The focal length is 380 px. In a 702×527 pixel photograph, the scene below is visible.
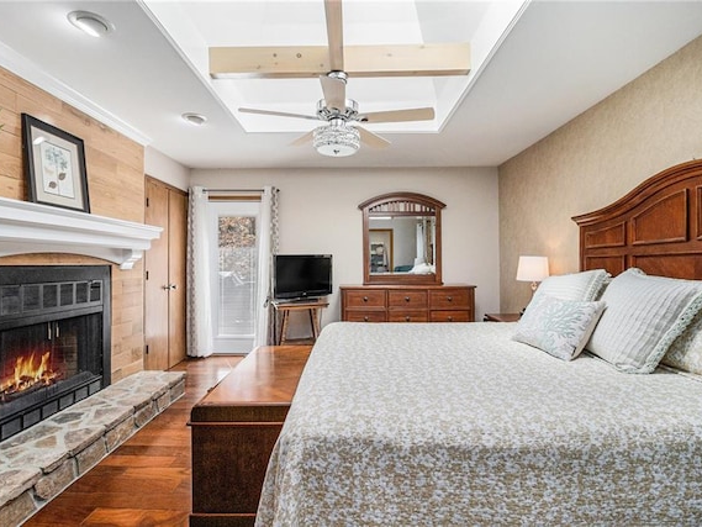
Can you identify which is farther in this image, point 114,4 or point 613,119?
point 613,119

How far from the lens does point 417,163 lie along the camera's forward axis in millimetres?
4825

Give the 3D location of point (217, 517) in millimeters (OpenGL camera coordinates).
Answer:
(-559, -1064, -1592)

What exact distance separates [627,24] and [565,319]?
1565 millimetres

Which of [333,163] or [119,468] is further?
[333,163]

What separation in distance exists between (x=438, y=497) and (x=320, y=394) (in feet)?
1.57

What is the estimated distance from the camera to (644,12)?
1.96m

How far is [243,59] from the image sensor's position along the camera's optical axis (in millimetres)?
2514

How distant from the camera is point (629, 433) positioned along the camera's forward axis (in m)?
1.15

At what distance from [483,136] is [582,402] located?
305cm

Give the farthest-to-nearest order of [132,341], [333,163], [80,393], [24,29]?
[333,163] → [132,341] → [80,393] → [24,29]

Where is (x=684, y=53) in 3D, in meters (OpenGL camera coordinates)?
(1.89, 1.19, -2.25)

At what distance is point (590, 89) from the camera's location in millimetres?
2773

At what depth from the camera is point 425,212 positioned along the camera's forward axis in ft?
16.6

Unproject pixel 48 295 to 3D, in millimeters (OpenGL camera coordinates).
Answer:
(-2052, -218, -2546)

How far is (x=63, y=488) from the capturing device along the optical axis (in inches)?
79.3

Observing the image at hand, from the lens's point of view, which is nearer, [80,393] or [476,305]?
[80,393]

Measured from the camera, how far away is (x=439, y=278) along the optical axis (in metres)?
5.05

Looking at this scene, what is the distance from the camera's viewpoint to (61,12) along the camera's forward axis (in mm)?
1814

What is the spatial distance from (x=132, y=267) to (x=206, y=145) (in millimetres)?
1431

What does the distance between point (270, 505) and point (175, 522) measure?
3.20 feet

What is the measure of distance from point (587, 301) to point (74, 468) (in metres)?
3.02

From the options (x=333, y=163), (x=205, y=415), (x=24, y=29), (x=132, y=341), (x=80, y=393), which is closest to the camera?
(x=205, y=415)
